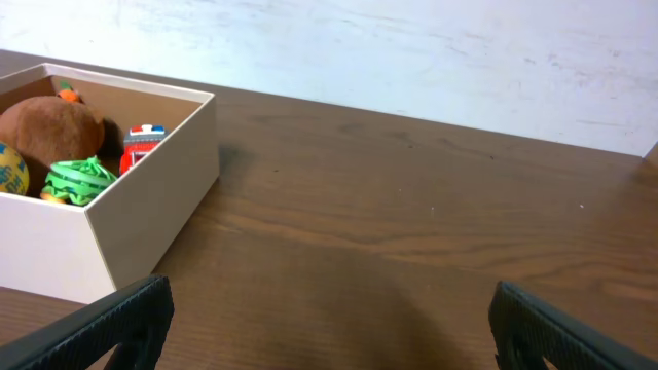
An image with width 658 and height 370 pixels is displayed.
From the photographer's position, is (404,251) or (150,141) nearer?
(150,141)

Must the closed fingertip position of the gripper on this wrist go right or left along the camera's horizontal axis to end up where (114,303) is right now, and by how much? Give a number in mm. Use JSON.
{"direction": "left", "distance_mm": 47}

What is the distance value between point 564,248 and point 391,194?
0.204 metres

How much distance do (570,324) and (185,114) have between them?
356mm

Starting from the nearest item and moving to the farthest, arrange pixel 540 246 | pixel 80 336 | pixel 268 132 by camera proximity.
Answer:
pixel 80 336
pixel 540 246
pixel 268 132

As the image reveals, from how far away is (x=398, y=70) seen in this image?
1.839 feet

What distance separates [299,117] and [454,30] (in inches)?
10.99

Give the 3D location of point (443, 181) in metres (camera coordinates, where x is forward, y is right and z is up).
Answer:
(0.452, 0.160, 0.003)

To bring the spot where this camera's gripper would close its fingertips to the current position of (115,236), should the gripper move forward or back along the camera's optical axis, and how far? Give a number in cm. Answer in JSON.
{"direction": "forward", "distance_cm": 12.3}

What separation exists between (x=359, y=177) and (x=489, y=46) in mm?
316

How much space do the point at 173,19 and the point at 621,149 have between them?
0.826m

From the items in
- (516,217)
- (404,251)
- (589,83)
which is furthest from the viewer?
(589,83)

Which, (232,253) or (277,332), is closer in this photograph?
(277,332)

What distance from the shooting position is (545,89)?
1.831 ft

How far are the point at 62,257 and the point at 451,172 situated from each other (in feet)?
1.448

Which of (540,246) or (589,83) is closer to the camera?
(540,246)

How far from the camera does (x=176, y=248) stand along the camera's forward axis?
304mm

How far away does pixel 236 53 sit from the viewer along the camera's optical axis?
1.868ft

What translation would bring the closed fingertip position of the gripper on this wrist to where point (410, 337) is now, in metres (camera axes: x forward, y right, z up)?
(0.170, 0.068, -0.088)

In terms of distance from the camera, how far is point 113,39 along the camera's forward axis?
1.886ft

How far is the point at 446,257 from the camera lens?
0.339 m

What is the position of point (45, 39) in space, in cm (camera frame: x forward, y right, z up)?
(58.8, -49.9, 25.7)

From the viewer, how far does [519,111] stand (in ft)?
1.917

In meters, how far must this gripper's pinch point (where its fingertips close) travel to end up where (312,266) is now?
0.218

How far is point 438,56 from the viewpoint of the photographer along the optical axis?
0.542 metres

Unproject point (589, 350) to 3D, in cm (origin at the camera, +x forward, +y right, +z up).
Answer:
(5.9, 4.7, -3.0)

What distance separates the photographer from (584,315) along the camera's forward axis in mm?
304
